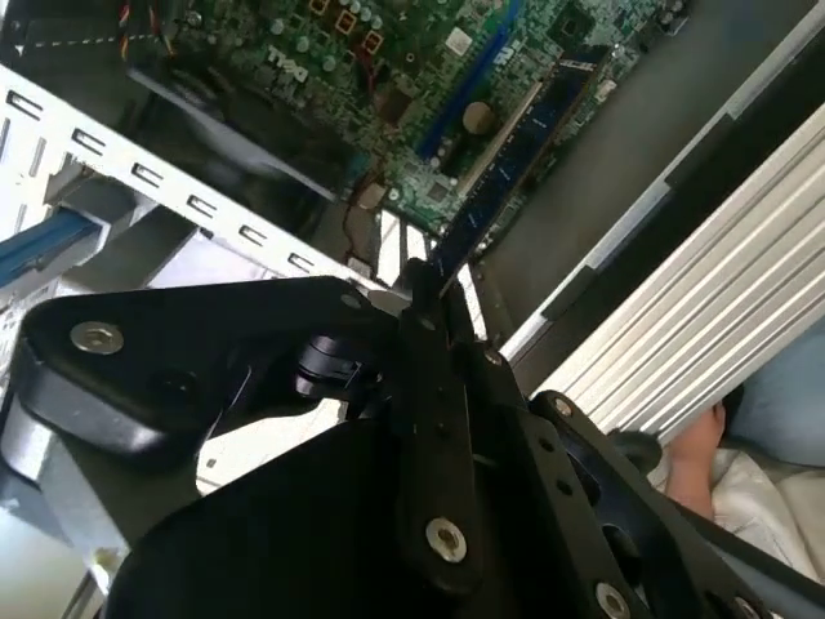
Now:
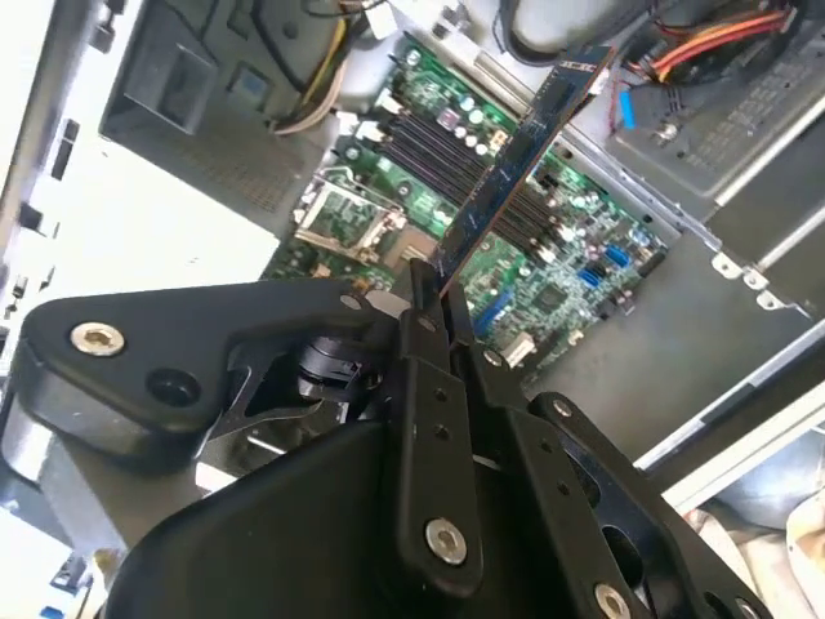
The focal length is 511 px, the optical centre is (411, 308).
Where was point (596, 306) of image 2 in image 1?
[632, 39]
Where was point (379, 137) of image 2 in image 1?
out of view
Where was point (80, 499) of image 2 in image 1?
on the gripper
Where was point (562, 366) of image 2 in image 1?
[588, 135]
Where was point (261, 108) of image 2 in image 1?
out of view
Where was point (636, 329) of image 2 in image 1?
[691, 40]
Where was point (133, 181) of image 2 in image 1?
out of view
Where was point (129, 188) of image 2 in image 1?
out of view
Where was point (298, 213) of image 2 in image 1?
out of view
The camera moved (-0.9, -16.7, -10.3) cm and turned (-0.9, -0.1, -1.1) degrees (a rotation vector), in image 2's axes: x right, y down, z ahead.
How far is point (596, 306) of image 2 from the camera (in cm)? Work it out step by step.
Same point in image 1: (632, 39)
Lens distortion: small
Without the rotation = (632, 39) rotated by (0.9, 0.1, 1.1) degrees = (640, 33)
Parallax in y = 33 - 306 = -273 px
Pixels from centre = 33 - 308 = -275 px
Depth = (focal length · move down - pixels from centre · move ahead) / parallax = (511 · (-16.7) - (-275) · (-10.3)) / (-273) = (-8533.7 - 2832.5) / (-273) = -11366.2 / (-273) = 41.6 cm
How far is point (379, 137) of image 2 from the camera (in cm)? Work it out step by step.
Same point in image 1: out of view, so can't triangulate
Depth by eye ≈ 32.7 cm
